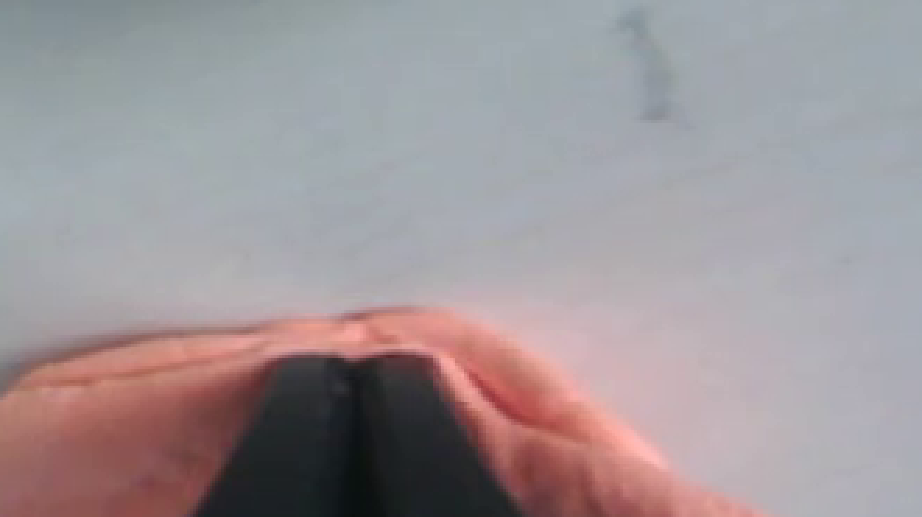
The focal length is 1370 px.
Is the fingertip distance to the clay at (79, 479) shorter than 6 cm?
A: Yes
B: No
A
